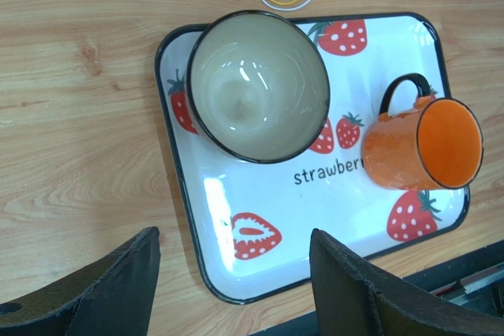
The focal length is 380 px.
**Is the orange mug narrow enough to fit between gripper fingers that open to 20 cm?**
Yep.

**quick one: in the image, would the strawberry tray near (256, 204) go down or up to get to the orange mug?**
Up.

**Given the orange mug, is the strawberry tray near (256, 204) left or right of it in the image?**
Left.

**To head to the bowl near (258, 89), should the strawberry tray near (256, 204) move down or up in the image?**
Up.

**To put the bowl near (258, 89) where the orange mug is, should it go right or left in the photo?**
Right.

